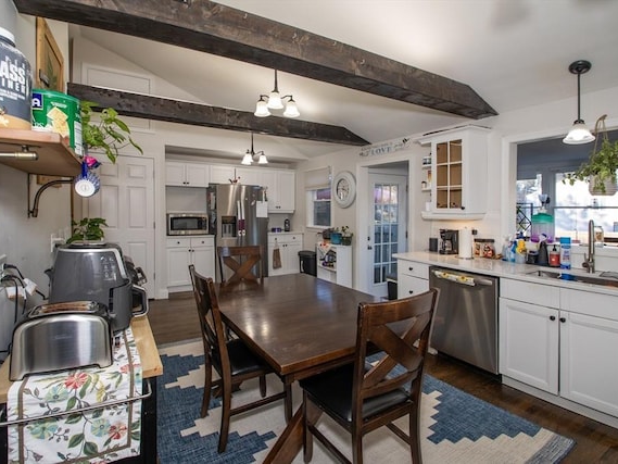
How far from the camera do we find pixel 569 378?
2298mm

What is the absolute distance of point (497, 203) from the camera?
3.29m

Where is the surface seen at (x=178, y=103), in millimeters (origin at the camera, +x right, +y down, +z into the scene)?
(-1512, -1481, 3873)

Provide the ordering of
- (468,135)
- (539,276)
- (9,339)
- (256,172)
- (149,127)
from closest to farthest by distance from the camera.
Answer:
(9,339) → (539,276) → (468,135) → (149,127) → (256,172)

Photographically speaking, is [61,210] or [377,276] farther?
[377,276]

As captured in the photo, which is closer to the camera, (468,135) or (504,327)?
(504,327)

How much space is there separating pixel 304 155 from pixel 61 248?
5.08m

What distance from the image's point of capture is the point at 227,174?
5.84m

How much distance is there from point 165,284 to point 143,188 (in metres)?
1.46

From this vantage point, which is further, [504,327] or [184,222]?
[184,222]

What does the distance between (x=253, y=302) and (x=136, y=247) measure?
137 inches

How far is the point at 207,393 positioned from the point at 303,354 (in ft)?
3.65

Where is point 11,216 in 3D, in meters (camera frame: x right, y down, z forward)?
(-1.13, -0.06, 1.25)

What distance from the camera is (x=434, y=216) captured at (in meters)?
3.59

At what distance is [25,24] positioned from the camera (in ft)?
4.89

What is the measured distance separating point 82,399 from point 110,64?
4.92 meters

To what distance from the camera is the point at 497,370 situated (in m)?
2.68

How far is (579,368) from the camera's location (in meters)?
2.25

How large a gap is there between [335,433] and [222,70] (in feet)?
12.3

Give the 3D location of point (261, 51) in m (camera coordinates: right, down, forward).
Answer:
(-0.30, -1.11, 2.08)

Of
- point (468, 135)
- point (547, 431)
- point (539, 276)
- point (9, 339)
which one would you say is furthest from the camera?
point (468, 135)

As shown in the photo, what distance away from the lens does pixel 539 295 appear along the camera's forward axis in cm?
243

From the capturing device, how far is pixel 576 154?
5798 mm
